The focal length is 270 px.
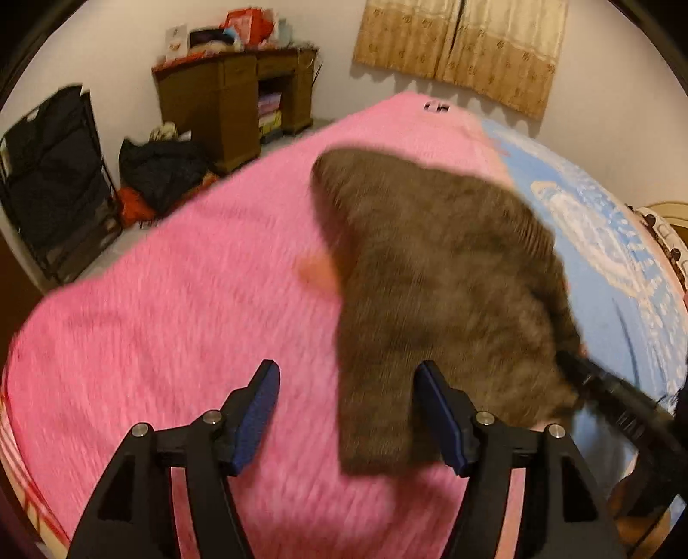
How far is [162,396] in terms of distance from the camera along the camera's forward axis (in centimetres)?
10.4

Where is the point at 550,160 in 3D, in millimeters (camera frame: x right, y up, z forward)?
(743, 491, 647)

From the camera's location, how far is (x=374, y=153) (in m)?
0.212

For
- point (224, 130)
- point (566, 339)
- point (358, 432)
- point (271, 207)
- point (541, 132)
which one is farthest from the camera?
point (541, 132)

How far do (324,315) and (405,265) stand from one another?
0.055 m

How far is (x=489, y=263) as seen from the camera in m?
0.169

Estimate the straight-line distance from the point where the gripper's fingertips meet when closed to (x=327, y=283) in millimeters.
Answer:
58

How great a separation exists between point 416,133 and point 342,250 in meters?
0.371

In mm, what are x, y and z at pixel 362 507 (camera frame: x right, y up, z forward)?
(8, -97, 93)

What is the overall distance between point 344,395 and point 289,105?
6.922 ft

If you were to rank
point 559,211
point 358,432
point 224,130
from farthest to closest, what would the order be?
1. point 224,130
2. point 559,211
3. point 358,432

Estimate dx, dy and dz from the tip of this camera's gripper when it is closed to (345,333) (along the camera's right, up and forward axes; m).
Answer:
(0.000, 0.016, 0.005)

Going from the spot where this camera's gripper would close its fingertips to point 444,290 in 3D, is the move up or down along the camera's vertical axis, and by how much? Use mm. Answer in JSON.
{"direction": "up", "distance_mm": 38}

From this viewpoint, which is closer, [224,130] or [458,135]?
[458,135]

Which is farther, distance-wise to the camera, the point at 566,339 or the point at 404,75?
the point at 404,75

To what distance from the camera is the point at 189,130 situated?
111.9cm

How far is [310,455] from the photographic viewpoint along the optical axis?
0.345ft

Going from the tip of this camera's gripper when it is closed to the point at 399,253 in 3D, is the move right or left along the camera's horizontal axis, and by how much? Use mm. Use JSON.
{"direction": "right", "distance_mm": 30}

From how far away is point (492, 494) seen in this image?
0.140 ft

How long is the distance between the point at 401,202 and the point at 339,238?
54mm

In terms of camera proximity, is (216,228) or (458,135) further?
(458,135)

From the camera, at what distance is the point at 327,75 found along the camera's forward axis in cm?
161.1

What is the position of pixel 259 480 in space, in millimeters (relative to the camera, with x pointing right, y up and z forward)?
(-39, -83, 93)

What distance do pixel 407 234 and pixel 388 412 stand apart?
0.325ft

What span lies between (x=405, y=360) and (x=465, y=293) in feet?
0.195

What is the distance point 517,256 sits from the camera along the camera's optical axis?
0.173 meters

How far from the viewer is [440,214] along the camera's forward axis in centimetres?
18.1
